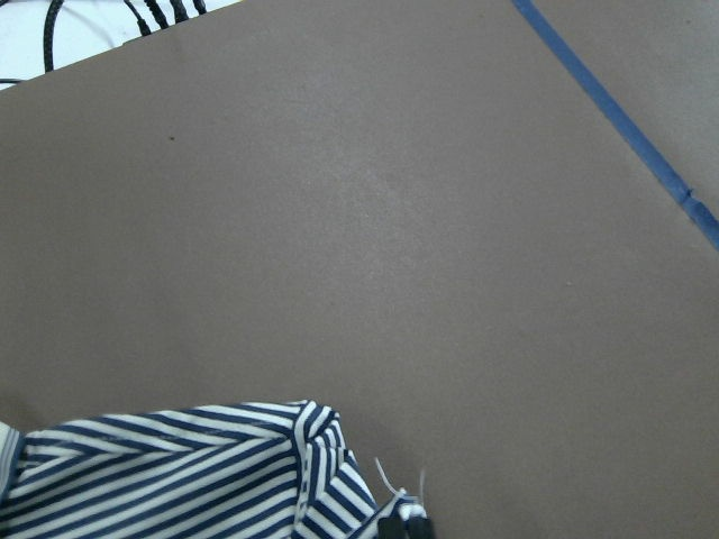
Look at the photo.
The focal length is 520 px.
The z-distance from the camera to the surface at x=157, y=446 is 20.6 centimetres.
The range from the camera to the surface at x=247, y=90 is 28.7 centimetres.
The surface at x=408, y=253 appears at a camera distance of 24.4 centimetres.
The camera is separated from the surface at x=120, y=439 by 20.5 centimetres.
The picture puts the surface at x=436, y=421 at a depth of 21.3 centimetres.
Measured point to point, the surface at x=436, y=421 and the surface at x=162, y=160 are 18.8 centimetres apart.
